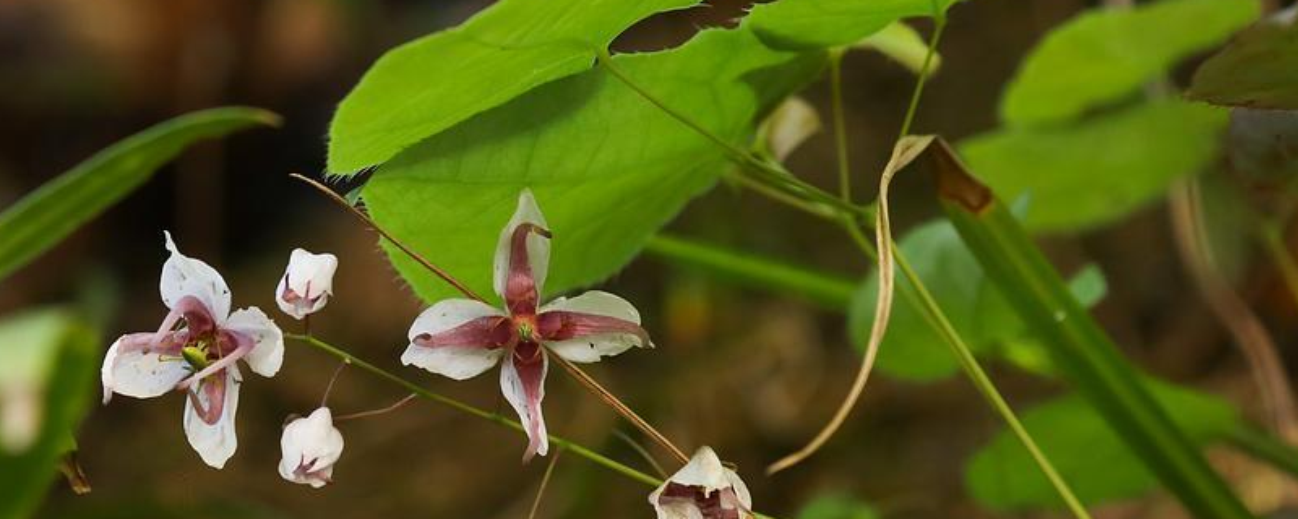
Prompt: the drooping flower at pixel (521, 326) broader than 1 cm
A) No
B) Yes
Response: B) Yes

